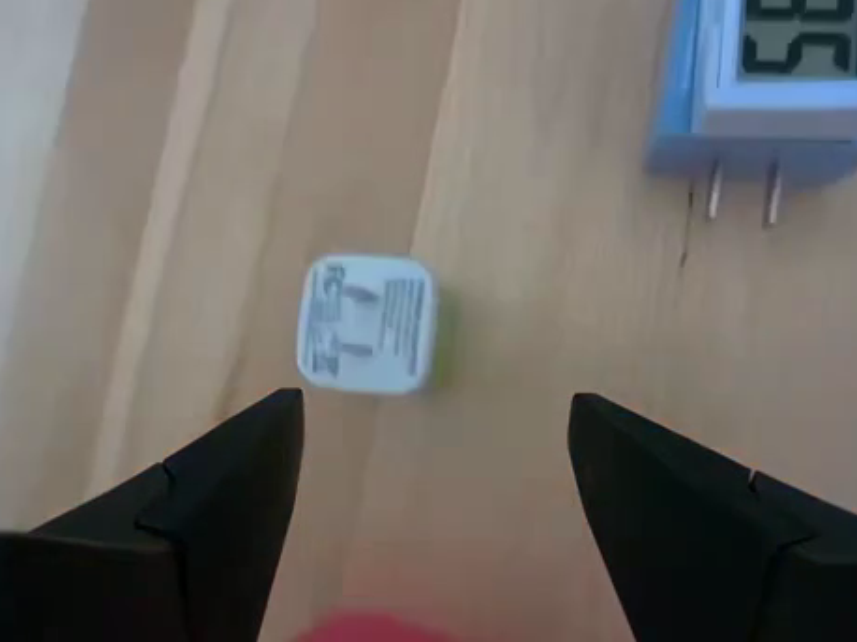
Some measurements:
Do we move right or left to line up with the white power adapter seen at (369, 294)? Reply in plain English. Relative to my fingers, the white power adapter seen at (369, 294) is on my left.
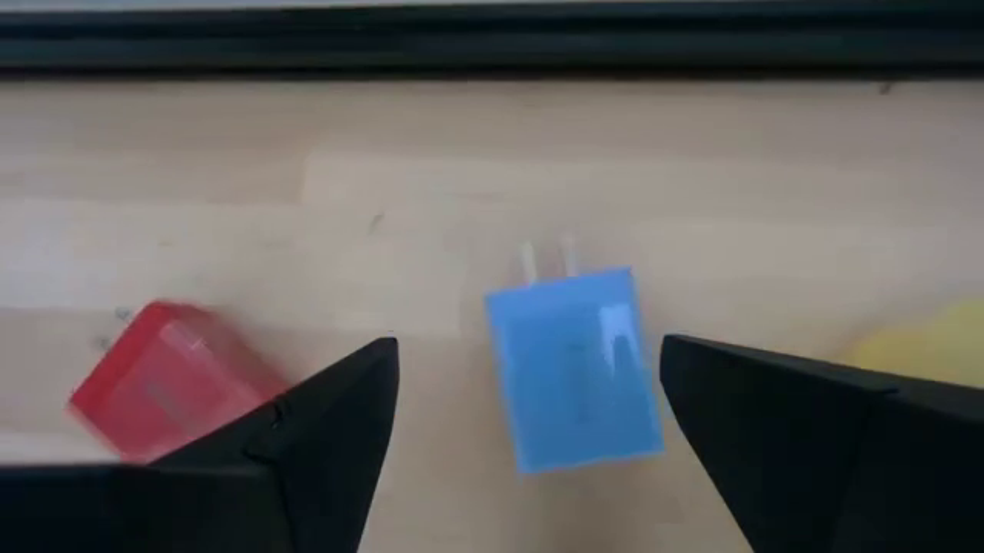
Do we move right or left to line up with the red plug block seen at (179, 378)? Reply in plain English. Relative to my fingers, the red plug block seen at (179, 378) is on my left.
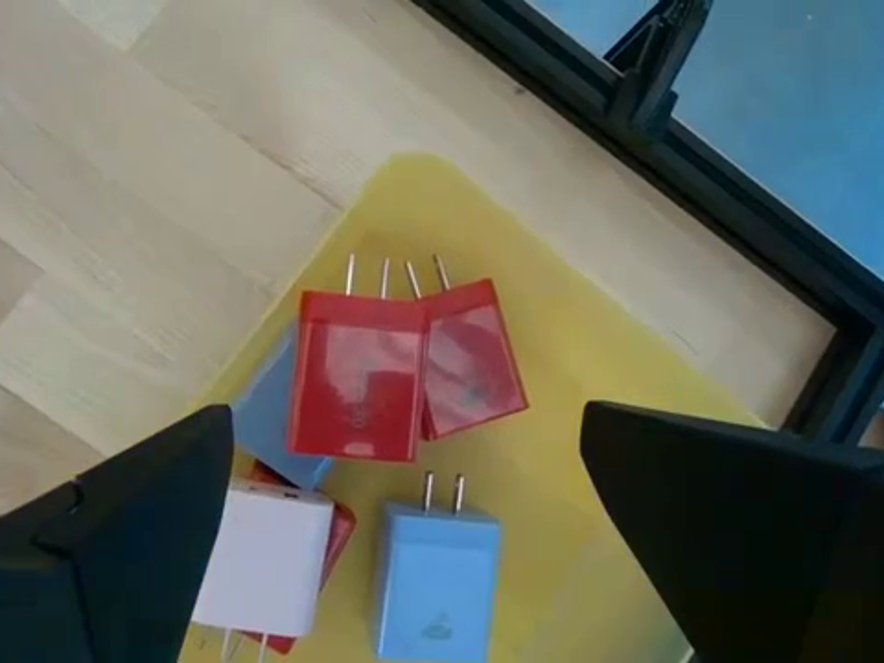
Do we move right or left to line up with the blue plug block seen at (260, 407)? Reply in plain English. Relative to my fingers, the blue plug block seen at (260, 407) is on my left.
